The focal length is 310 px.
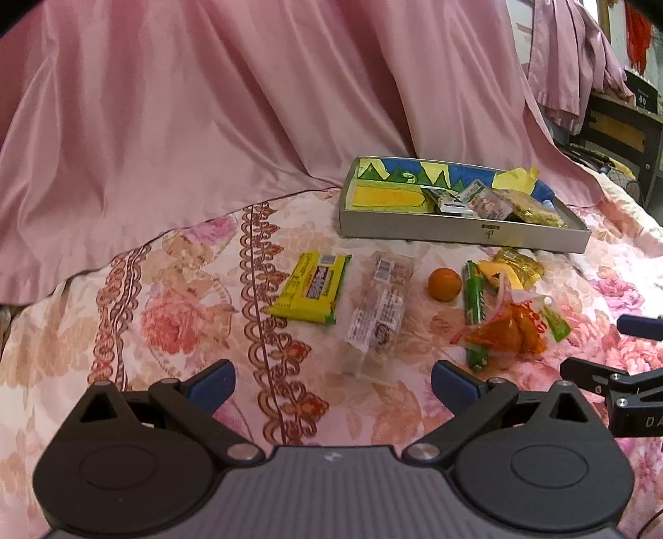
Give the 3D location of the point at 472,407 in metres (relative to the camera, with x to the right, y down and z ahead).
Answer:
(0.039, 0.033, 0.075)

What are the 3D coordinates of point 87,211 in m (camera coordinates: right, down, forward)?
(-0.401, -0.125, 0.368)

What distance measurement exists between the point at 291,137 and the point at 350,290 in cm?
33.0

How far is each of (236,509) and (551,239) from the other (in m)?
0.421

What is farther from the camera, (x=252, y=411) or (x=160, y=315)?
(x=160, y=315)

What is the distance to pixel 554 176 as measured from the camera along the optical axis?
0.471 metres

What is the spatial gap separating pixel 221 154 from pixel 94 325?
36.3 centimetres

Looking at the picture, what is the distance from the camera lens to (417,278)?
0.311 m

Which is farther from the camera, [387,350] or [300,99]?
[300,99]

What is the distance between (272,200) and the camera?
446 mm

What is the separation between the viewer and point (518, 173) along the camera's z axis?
485 mm

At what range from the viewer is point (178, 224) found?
1.251 ft

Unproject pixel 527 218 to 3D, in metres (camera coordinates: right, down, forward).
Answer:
(0.264, -0.095, 0.349)

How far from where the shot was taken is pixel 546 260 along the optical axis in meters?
0.321

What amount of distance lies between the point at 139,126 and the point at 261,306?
40.7 cm

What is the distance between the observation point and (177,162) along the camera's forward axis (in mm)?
447

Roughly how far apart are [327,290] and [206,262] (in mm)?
153

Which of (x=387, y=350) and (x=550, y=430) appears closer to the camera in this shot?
(x=550, y=430)

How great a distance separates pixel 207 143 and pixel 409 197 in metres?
0.361

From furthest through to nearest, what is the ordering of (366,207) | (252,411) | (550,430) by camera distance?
(366,207), (252,411), (550,430)

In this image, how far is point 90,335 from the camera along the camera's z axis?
0.790ft

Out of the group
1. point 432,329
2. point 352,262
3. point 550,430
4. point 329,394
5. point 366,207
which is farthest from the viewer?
point 366,207

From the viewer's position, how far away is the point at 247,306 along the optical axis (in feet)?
0.913
